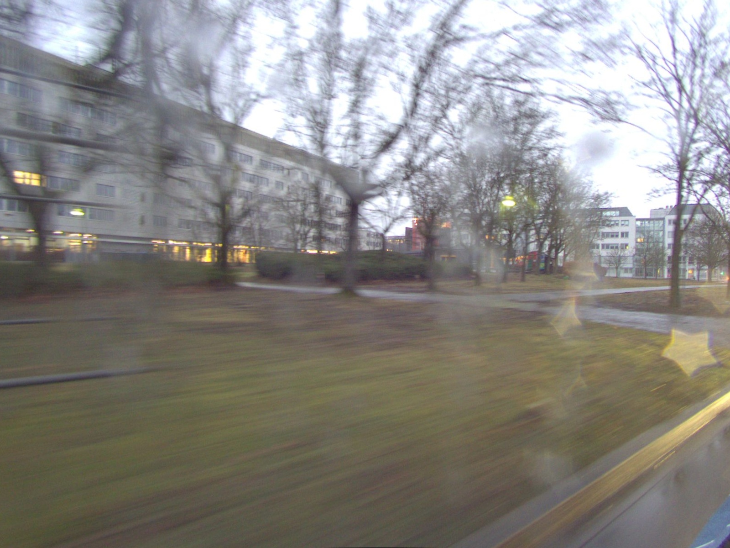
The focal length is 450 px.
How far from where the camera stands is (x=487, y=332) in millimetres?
8692

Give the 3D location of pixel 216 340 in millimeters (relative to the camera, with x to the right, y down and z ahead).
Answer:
(-2303, 998, 7143)

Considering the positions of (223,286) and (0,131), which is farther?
(223,286)

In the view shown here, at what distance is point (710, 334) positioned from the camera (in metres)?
10.6

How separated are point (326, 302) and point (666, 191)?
19.0 meters

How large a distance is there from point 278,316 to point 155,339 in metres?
3.45

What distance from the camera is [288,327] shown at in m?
8.62

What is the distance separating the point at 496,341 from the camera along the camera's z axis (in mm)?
7601

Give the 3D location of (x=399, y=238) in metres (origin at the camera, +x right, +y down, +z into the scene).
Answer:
(2.92, -2.89, 38.16)

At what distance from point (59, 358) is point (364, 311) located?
22.6ft

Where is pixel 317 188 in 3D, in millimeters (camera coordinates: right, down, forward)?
(-2577, -4541, 24979)

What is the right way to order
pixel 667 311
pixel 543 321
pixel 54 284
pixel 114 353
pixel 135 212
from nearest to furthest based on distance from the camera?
pixel 114 353, pixel 543 321, pixel 54 284, pixel 667 311, pixel 135 212

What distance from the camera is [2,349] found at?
21.1ft

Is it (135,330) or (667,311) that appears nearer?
(135,330)

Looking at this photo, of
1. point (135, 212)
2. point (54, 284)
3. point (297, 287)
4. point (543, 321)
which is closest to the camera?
point (543, 321)

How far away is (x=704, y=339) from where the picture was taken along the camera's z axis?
980cm

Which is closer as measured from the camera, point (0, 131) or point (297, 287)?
point (0, 131)

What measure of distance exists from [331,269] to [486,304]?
35.2 ft

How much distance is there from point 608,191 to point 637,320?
33118 millimetres

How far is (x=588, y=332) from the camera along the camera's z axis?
30.1 ft

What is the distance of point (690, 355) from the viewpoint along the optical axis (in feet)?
23.7

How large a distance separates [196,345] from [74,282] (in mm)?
8846

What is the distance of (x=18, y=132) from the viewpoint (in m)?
1.91
